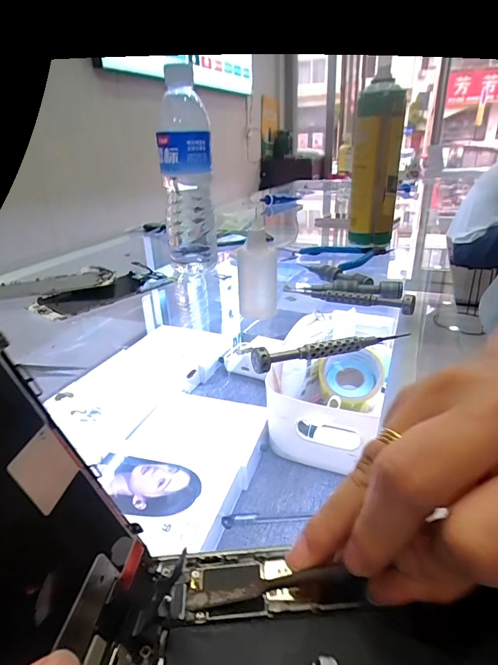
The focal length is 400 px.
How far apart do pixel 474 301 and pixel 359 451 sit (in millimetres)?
2360

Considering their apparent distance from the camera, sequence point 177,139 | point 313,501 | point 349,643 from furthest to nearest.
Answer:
point 313,501 → point 177,139 → point 349,643

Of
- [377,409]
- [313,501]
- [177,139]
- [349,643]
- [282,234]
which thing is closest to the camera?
[349,643]

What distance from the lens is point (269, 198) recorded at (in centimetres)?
102.9

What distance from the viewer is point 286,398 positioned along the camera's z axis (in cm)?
51.5

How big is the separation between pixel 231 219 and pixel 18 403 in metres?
0.669

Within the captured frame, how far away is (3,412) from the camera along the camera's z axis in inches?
4.29

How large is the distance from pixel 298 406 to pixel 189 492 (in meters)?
0.169

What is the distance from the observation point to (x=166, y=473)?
1.636ft

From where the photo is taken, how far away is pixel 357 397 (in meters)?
0.559

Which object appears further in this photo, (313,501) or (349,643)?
(313,501)

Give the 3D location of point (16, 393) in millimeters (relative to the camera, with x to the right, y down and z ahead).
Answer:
(-66, 17, 112)

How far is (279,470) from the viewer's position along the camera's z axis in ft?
1.847

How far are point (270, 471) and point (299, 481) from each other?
0.044 meters

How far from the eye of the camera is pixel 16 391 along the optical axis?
11.2 cm

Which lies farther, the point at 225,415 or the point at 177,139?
the point at 225,415

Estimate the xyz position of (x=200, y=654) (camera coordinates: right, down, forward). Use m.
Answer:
(-0.015, 0.099, 0.122)

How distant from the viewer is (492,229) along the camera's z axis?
2002 mm

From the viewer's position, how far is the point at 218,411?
62.4 centimetres

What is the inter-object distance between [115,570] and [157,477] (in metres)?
0.392

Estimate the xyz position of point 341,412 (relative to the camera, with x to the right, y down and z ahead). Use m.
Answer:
(0.114, 0.098, 0.487)

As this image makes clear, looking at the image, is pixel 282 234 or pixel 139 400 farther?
pixel 282 234

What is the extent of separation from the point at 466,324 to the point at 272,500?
2328 millimetres
